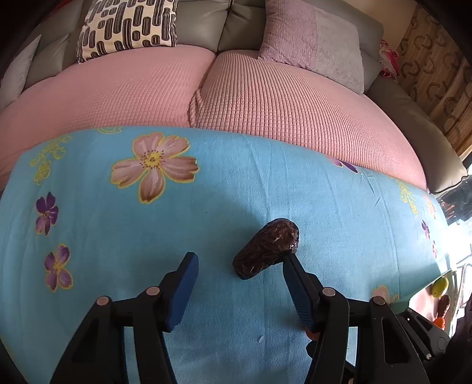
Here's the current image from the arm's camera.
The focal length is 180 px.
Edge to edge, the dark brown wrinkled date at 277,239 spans 2.5 centimetres.
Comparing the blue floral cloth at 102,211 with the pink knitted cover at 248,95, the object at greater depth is the pink knitted cover.
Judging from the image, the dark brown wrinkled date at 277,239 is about 5.4 centimetres long.
